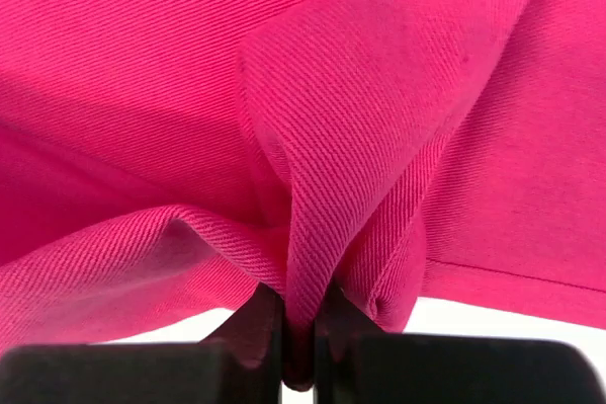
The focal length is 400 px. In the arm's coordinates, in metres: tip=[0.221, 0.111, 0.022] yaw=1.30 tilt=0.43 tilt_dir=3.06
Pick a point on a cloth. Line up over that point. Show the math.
Cloth: at (193, 135)
Going straight down, the gripper lands at: (302, 238)
Error right in the image ≈ -0.041 m
Error up in the image ≈ 0.048 m
Image right, in the arm's axes = (cos(yaw), sin(yaw)) = (cos(1.30), sin(1.30)) = (0.267, 0.964)
Image up, in the arm's axes = (-sin(yaw), cos(yaw)) = (-0.964, 0.267)
Move = error right * image right + error up * image up = -0.041 * (0.267, 0.964) + 0.048 * (-0.964, 0.267) = (-0.057, -0.027) m
New position = tip + move = (0.221, 0.111) + (-0.057, -0.027) = (0.164, 0.084) m
Length of the move = sqrt((-0.057)^2 + (-0.027)^2) = 0.063 m
Lined up before the move (within 0.02 m)? 0.063 >= 0.02, so no
